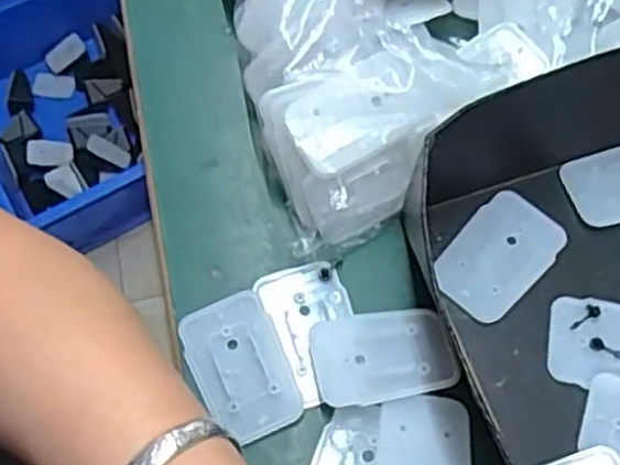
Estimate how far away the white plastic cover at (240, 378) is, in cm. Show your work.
Opposite edges: (211, 304), (269, 436)
Real size ≈ 6.9 cm
Size in the image = √((269 - 211)² + (436 - 304)²) = 144 px
Focal length ≈ 780 px
Distance = focal length × real size / size in the image = 780 × 6.9 / 144 = 37.4 cm
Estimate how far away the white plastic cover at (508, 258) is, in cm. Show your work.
Opposite edges: (540, 210), (455, 304)
Real size ≈ 6.5 cm
Size in the image = √((540 - 455)² + (304 - 210)²) = 127 px
Distance = focal length × real size / size in the image = 780 × 6.5 / 127 = 39.9 cm
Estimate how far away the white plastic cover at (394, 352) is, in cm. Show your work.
Opposite edges: (313, 372), (448, 341)
Real size ≈ 6.7 cm
Size in the image = √((448 - 313)² + (372 - 341)²) = 139 px
Distance = focal length × real size / size in the image = 780 × 6.7 / 139 = 37.6 cm
